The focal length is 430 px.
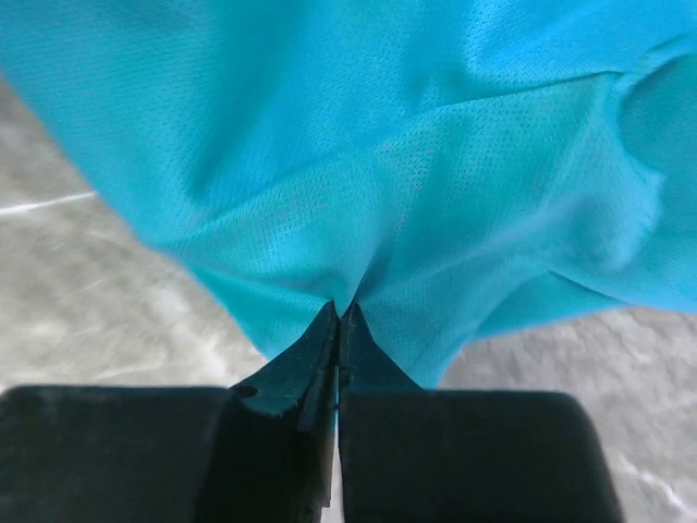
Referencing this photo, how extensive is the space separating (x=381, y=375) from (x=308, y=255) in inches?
2.24

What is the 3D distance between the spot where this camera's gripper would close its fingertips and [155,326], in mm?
81

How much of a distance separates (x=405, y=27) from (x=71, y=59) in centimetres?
9.2

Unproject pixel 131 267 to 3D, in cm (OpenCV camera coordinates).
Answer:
(-8.6, 0.3, 16.2)

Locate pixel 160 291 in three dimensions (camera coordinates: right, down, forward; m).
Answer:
(-0.076, 0.012, 0.166)

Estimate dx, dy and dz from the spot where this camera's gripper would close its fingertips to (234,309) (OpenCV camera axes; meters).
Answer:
(-0.039, 0.000, 0.007)

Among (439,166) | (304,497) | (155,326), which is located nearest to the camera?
(304,497)

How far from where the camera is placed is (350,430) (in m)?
0.032

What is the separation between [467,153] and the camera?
122mm

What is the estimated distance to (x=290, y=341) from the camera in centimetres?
15.5

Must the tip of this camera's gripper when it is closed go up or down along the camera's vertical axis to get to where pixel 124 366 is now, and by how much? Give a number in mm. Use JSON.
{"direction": "down", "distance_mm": 28}

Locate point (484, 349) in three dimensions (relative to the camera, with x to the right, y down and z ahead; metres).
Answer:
(0.051, 0.036, 0.173)

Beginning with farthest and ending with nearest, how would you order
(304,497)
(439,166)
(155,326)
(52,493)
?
1. (155,326)
2. (439,166)
3. (304,497)
4. (52,493)

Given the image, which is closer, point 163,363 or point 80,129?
point 80,129

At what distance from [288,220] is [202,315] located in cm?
6.8

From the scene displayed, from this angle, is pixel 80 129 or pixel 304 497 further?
pixel 80 129

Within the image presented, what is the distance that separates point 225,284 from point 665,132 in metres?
0.146

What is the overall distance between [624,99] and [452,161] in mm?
52

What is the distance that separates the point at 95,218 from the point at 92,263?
0.019 meters

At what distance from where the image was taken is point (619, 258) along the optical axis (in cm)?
13.6

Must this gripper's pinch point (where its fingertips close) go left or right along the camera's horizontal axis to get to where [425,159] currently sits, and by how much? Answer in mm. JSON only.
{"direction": "right", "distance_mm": 25}

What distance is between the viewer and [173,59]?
116 mm

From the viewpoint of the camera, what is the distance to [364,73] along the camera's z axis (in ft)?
0.397

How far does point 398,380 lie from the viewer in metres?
0.082

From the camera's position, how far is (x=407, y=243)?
5.34 inches

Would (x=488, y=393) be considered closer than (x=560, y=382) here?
Yes

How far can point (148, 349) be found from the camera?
178 millimetres
